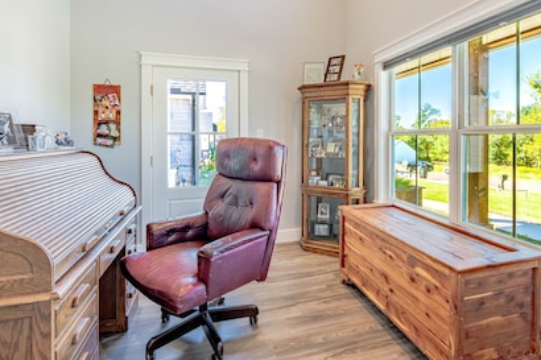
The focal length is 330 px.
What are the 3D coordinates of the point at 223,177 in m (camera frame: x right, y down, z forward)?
(-0.34, -0.03, 2.60)

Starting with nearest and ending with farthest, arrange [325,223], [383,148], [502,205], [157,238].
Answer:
1. [502,205]
2. [157,238]
3. [383,148]
4. [325,223]

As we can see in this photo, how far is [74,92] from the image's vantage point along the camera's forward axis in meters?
3.41

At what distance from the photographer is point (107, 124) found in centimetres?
349

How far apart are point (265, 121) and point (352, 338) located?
246 centimetres

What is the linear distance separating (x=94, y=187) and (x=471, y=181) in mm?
2504

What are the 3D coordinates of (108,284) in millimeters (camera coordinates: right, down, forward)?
(-993, 644, 2288)

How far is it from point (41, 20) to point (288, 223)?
299cm

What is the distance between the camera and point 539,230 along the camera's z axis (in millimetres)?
1729

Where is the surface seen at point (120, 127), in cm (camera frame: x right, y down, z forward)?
(-148, -56, 353)

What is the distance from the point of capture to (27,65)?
8.78 feet

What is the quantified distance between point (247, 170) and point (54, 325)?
4.73 feet

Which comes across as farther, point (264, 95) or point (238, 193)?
point (264, 95)

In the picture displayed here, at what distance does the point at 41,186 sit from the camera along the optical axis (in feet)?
5.42

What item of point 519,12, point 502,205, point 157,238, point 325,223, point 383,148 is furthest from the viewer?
point 325,223

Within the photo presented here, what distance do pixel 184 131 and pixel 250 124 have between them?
71 centimetres

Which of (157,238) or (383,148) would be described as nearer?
(157,238)

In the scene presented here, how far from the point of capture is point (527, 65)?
1.70m

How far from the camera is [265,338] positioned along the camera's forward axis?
2137 mm

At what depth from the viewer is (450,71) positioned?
2245 millimetres

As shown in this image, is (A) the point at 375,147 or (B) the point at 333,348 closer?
(B) the point at 333,348

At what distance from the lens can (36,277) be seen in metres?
1.10

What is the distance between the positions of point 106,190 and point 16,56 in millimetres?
1249
